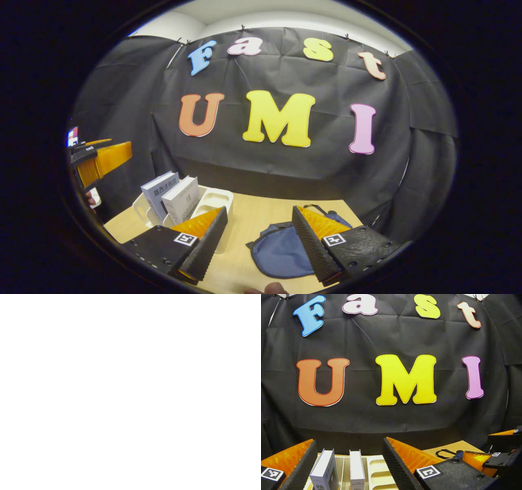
- Straight-line distance, the point at 414,316 to the point at 351,440 (cm)?
- Roughly 87.9 cm.
- At what distance from the camera does the point at 404,349 appear (cm)?
- Roughly 65.5 cm.
- I want the one farther from the camera, the point at 360,477 or the point at 351,440.
- The point at 351,440.
